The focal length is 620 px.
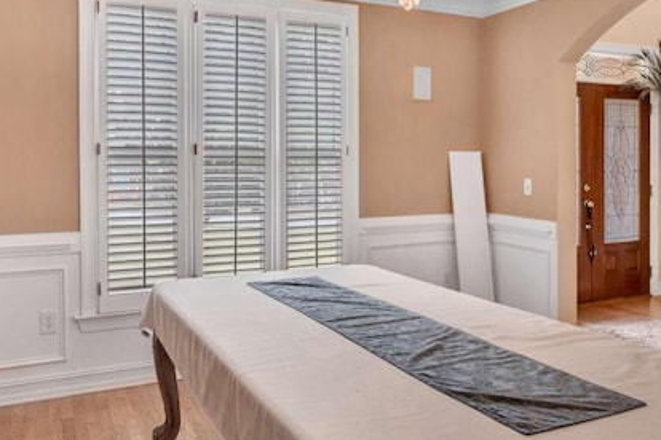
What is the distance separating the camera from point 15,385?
3672mm

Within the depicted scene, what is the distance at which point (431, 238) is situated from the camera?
4.69m

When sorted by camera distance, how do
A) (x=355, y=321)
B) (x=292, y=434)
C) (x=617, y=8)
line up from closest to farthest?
(x=292, y=434)
(x=355, y=321)
(x=617, y=8)

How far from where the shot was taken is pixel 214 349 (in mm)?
1945

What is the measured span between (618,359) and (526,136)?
2.88m

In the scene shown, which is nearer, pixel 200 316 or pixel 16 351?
pixel 200 316

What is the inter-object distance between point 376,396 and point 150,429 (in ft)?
7.04

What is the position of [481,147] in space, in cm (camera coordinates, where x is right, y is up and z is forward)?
(120, 57, 482)

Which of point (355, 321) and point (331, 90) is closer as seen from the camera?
point (355, 321)

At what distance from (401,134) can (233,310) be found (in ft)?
8.18

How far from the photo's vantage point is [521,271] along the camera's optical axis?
4538 mm

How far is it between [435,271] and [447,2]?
6.70ft

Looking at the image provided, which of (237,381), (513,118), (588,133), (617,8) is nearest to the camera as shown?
(237,381)

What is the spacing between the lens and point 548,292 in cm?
430

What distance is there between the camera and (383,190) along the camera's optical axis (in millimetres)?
4519

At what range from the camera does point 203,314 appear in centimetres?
235

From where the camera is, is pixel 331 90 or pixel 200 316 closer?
pixel 200 316

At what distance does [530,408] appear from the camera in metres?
1.43

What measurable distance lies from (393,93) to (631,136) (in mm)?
2911

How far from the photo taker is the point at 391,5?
173 inches

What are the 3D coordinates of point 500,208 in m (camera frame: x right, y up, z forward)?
(1.30, 0.09, 4.69)

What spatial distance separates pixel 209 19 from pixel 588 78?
11.9 feet

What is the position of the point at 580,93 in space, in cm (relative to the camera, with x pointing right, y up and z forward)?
(234, 119, 561)
